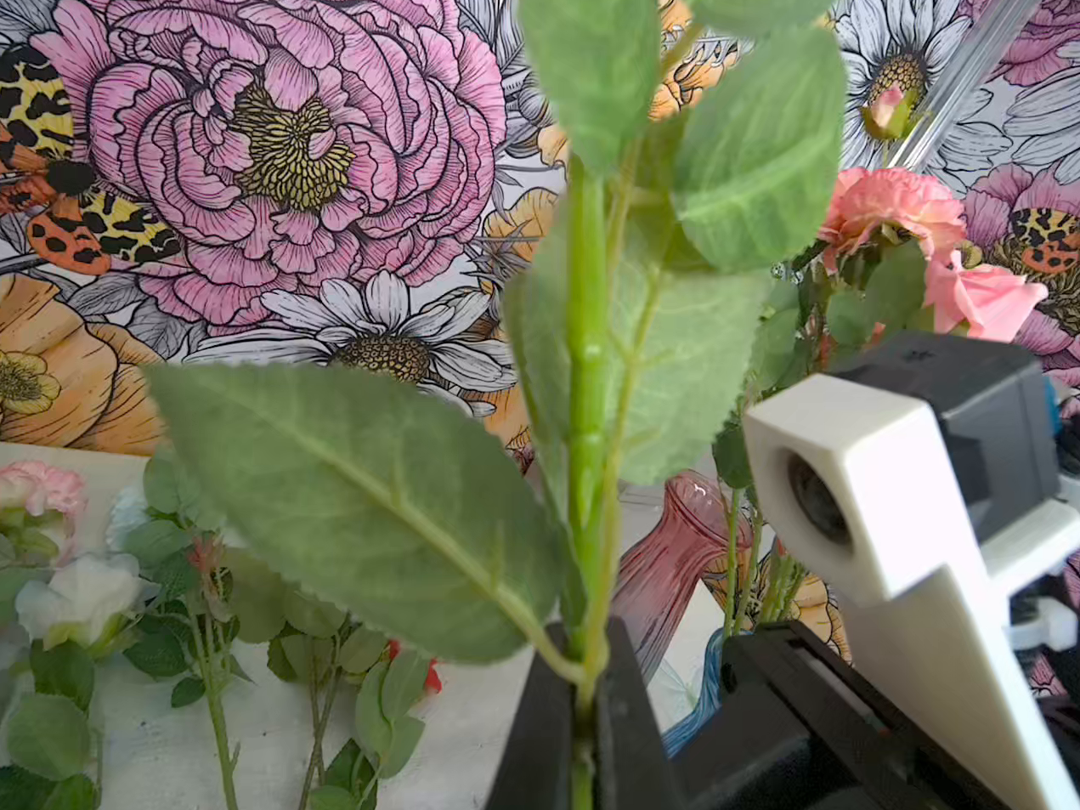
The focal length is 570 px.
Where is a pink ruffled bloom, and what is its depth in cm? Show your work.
Location: (263, 49)
Endpoints: (76, 152), (454, 1)
Size in the image = sqrt((454 - 76)^2 + (152 - 1)^2) = 407 px
Physical size: about 29.7 cm
Depth = focal length * physical size / size in the image = 570 * 29.7 / 407 = 41.6 cm
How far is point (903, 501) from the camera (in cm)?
9.3
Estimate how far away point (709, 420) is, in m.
0.088
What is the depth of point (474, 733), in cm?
47.6
